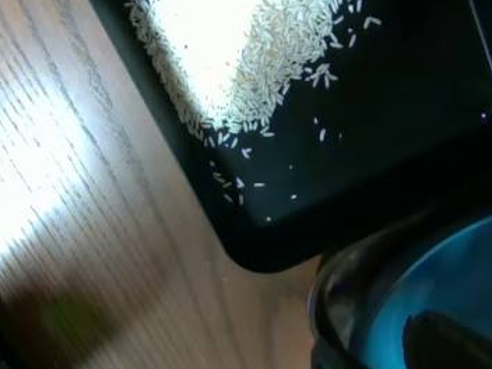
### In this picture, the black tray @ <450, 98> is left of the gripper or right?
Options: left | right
right

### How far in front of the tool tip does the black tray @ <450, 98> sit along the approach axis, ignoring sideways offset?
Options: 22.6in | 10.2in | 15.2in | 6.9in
6.9in

